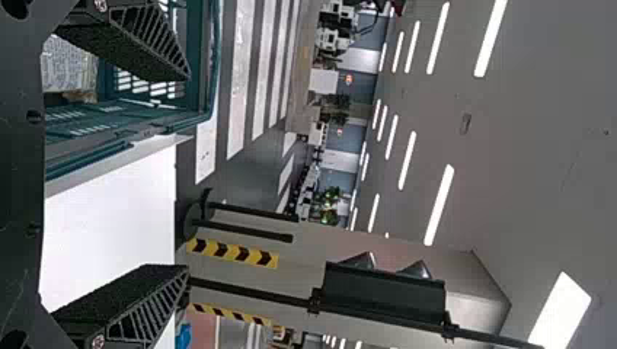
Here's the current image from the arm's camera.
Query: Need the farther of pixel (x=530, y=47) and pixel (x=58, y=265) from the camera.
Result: pixel (x=530, y=47)
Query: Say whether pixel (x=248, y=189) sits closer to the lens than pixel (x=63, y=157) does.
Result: no
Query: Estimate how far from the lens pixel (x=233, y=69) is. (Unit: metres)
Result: about 3.10 meters
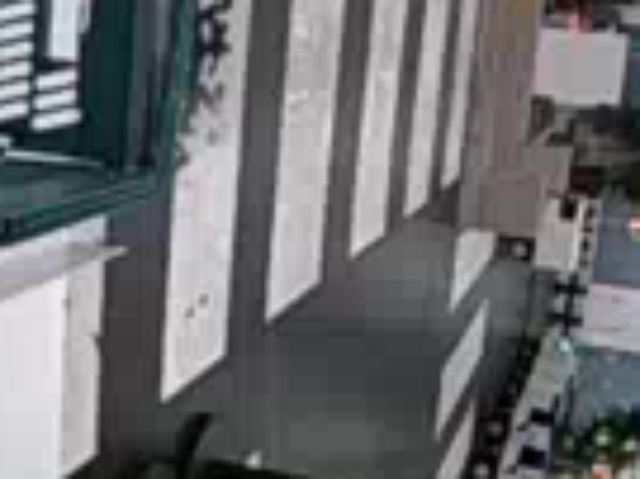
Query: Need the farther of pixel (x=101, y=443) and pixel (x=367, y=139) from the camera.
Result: pixel (x=367, y=139)
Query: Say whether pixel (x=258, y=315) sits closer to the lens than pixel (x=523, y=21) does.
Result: yes
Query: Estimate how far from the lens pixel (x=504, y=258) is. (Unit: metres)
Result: about 9.83 meters
